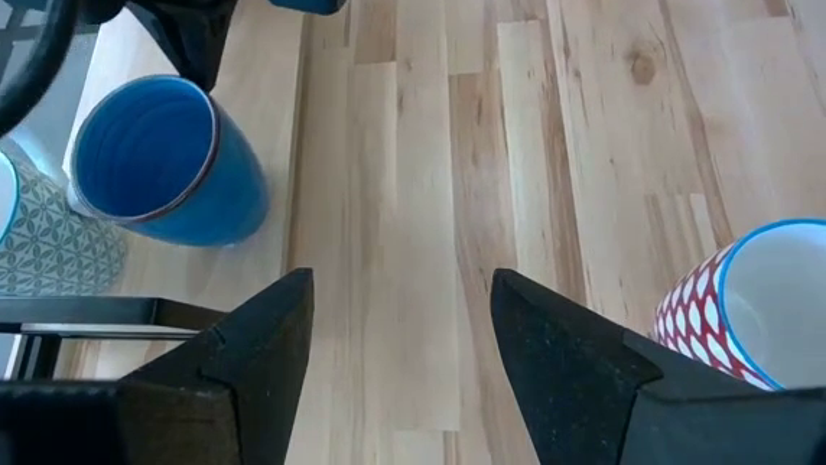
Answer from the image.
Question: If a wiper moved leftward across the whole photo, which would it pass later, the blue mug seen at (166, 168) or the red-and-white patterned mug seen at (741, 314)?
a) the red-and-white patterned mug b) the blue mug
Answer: b

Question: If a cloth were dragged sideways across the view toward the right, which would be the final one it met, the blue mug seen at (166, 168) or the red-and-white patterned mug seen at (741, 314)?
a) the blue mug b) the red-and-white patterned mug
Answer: b

